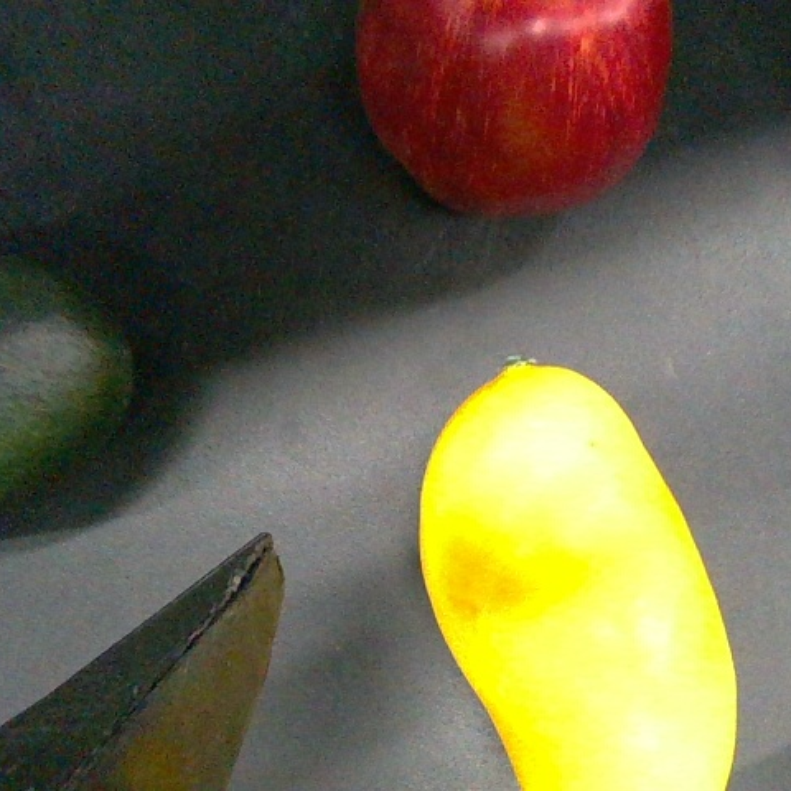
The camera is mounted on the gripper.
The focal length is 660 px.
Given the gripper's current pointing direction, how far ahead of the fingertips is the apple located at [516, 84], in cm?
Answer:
6.1 cm
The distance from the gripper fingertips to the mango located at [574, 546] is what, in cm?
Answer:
2.7 cm
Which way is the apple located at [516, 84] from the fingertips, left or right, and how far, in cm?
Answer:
left by 0.2 cm
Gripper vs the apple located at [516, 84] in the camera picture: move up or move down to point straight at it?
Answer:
up
